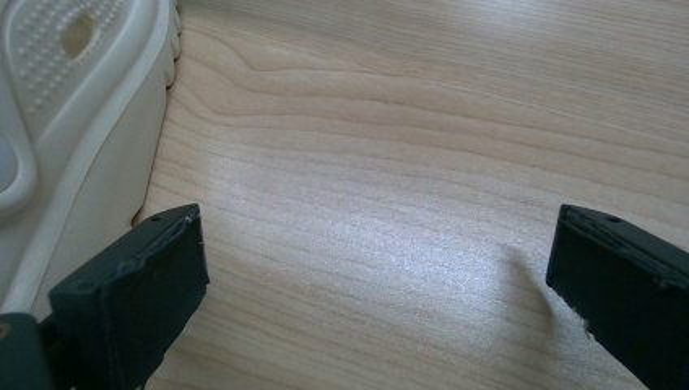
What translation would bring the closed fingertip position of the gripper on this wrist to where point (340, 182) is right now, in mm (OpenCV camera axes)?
(-10, -11, 11)

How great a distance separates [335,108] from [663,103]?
12.0cm

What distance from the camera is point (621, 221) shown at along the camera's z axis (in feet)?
0.233

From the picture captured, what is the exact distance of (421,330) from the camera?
0.102 metres

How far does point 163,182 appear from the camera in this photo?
0.129 meters

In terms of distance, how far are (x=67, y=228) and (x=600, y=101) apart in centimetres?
17.6

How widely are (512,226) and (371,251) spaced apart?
0.046 m

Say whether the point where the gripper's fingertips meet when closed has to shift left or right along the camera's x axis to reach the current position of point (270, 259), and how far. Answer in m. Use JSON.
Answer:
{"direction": "left", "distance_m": 0.033}

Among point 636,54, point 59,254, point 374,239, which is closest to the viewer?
point 59,254

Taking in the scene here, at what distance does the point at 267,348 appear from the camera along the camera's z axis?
103 mm

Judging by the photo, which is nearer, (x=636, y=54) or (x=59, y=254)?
(x=59, y=254)

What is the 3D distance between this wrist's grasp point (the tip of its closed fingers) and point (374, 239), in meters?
0.008

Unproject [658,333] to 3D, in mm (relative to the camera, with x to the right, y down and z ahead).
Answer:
(53, 23, 59)

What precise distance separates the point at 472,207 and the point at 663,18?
119 mm

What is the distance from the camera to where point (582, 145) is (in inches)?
4.84

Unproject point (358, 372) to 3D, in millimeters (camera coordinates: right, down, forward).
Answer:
(4, 50, 99)

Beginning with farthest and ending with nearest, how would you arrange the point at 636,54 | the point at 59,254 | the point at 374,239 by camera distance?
the point at 636,54
the point at 374,239
the point at 59,254

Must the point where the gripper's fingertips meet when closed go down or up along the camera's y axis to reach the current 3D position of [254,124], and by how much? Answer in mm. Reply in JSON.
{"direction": "up", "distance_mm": 34}

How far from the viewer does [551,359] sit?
0.318ft

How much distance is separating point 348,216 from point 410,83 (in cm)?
6.0

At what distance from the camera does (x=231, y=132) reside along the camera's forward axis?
0.136 metres

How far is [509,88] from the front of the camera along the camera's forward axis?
0.442 ft

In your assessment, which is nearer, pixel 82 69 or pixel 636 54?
pixel 82 69

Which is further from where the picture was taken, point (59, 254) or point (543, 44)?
point (543, 44)

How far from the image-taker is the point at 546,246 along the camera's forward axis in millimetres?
110

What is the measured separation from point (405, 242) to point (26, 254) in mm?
99

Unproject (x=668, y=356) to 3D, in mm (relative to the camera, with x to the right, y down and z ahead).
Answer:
(54, 27, 59)
